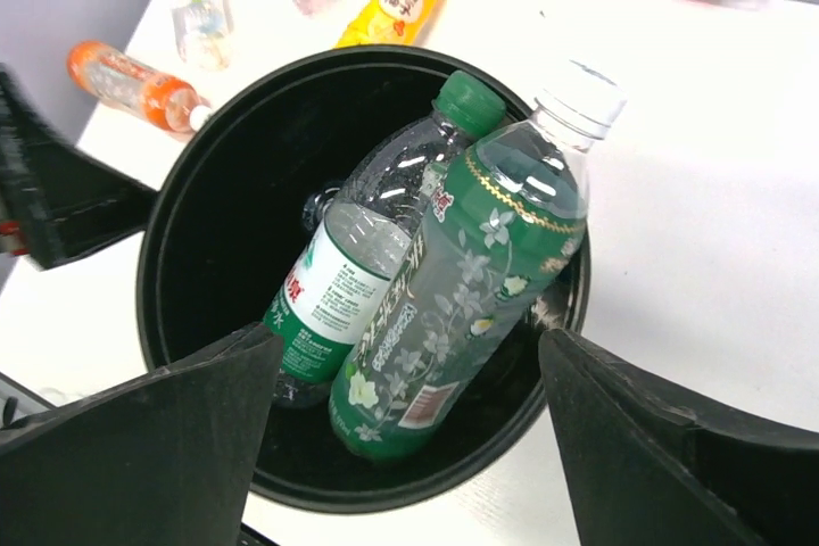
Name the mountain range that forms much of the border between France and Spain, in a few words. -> The Pyrenees
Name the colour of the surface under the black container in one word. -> White
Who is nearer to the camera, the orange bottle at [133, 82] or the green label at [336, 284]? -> Going with the green label.
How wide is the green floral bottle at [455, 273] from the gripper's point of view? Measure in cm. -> 6.0 centimetres or so.
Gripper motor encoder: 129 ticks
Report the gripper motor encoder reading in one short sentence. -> The gripper motor encoder reads 129 ticks.
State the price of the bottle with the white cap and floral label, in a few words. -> Can't tell from the photo
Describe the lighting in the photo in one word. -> Bright
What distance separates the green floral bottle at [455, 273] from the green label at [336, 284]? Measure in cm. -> That's roughly 8.3 centimetres.
